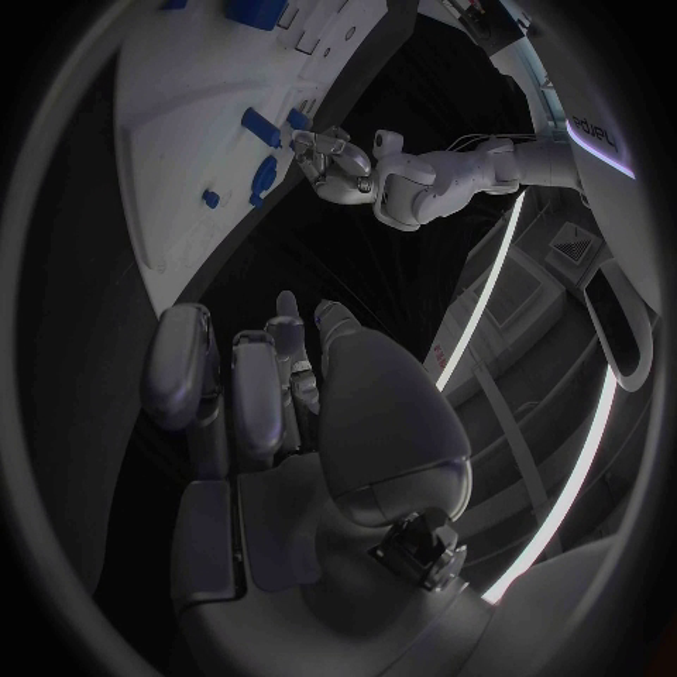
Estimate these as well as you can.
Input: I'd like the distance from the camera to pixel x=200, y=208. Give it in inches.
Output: roughly 5.9 in
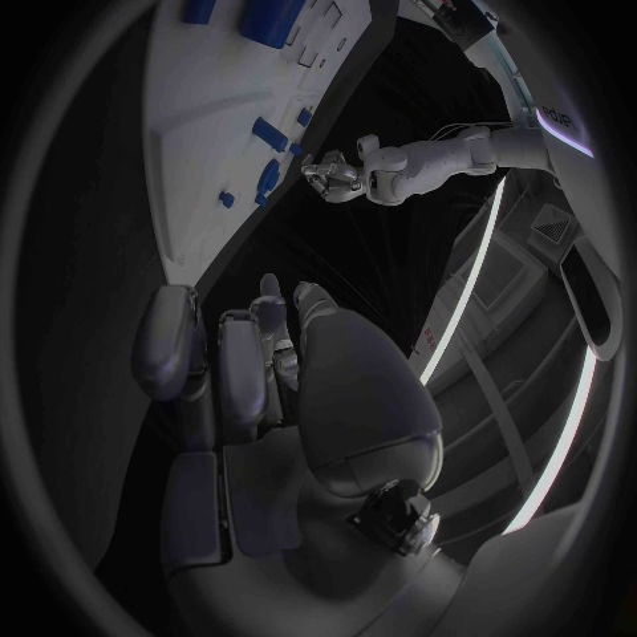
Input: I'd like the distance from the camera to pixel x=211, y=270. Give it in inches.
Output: roughly 11.9 in
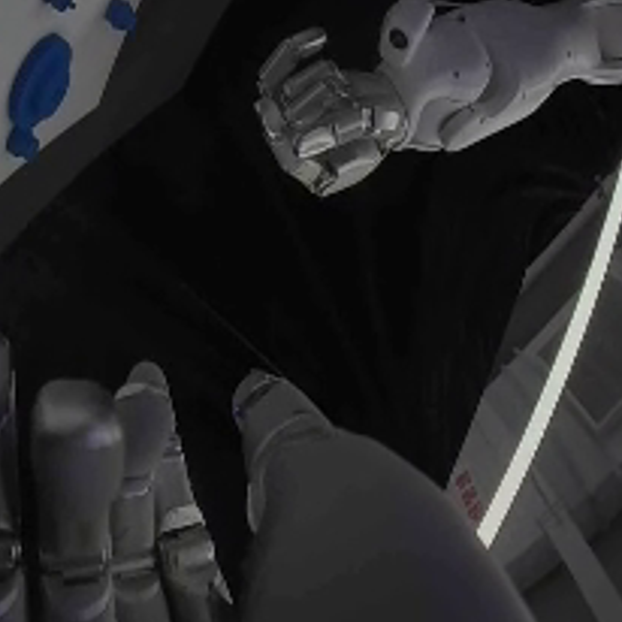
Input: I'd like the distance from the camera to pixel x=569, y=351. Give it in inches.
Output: roughly 61.8 in
